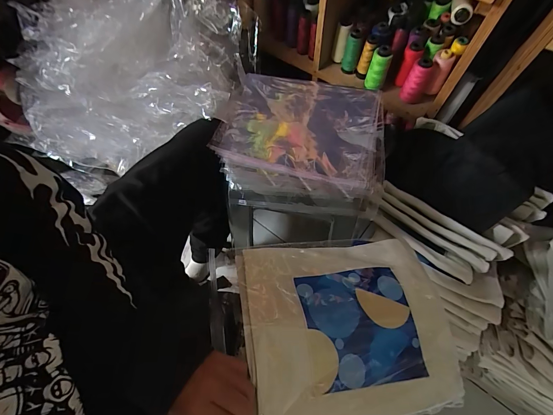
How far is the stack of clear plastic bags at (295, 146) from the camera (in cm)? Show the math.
Opposite edges: (208, 146), (383, 146)
Real span ≈ 34.3 cm
Apparent span = 383 - 208 = 175 px
Focal length ≈ 290 px
Depth = focal length * real span / apparent span = 290 * 34.3 / 175 = 56.8 cm
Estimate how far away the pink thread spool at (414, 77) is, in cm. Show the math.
Opposite edges: (429, 58), (405, 102)
Real span ≈ 12.7 cm
Apparent span = sqrt((429 - 405)^2 + (102 - 58)^2) = 50 px
Depth = focal length * real span / apparent span = 290 * 12.7 / 50 = 73.7 cm
